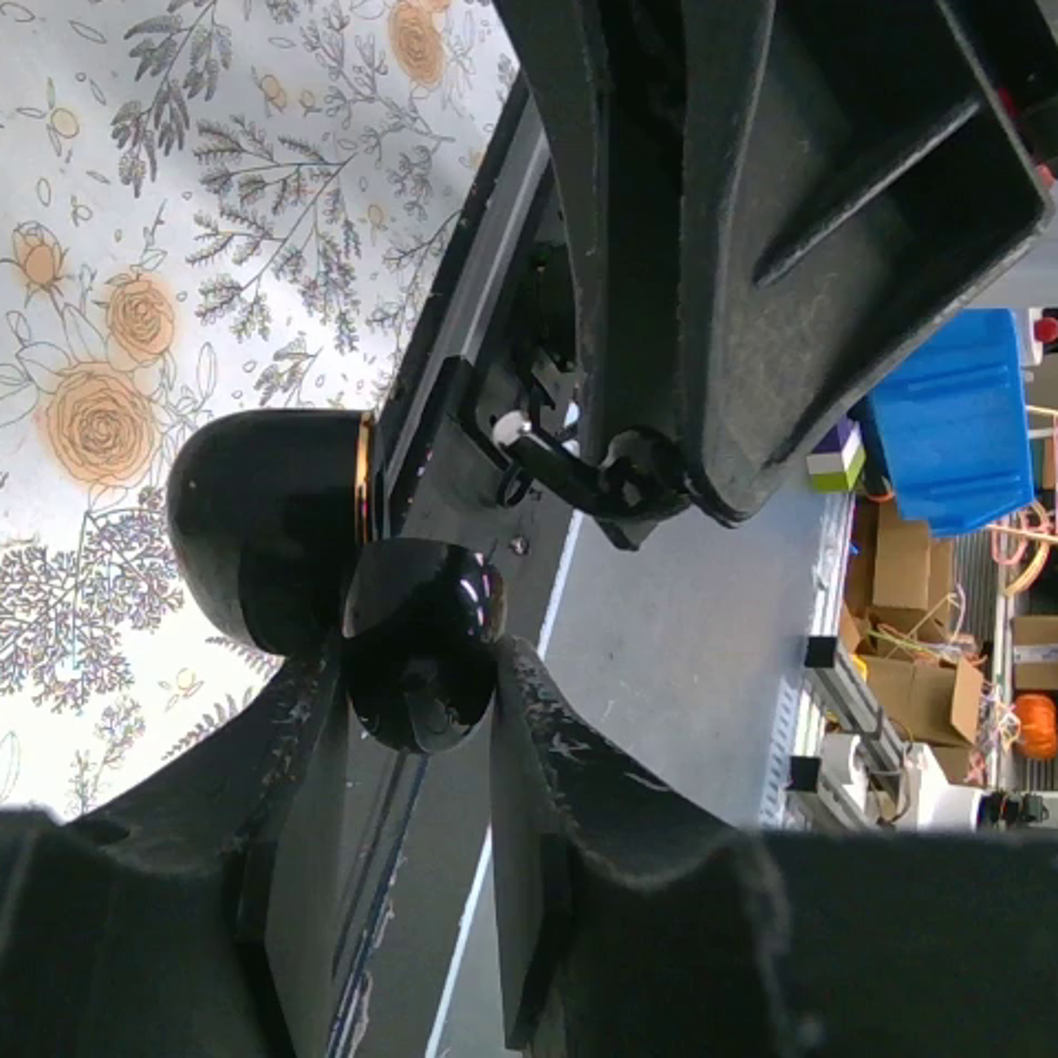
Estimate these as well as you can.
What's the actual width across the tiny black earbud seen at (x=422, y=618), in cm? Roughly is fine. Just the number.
2
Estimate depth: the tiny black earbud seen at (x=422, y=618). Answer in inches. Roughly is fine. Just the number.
5
